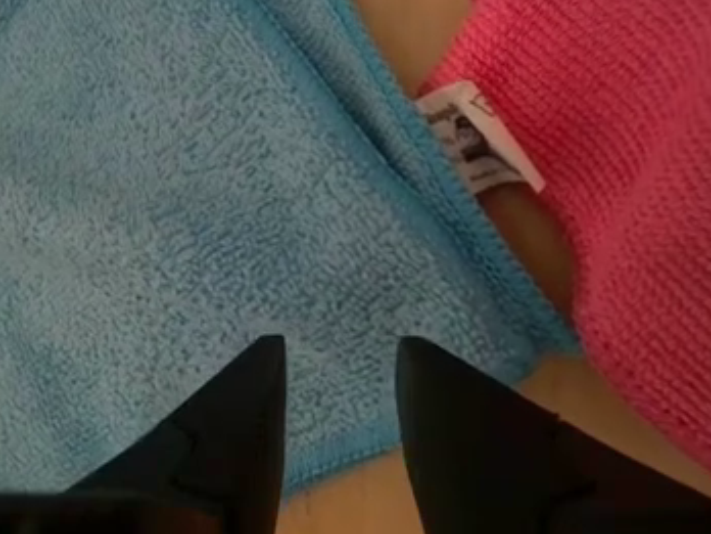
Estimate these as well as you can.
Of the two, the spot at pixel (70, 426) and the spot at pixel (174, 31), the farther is the spot at pixel (70, 426).
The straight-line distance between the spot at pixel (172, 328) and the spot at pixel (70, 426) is 51 millimetres.
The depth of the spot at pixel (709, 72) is 100 millimetres.
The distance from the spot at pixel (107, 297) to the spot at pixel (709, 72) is 145 millimetres.
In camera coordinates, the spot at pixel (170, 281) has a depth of 166 millimetres.
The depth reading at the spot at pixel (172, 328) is 168 millimetres.
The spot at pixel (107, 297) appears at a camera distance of 174 millimetres.
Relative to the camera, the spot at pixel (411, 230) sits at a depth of 141 millimetres.
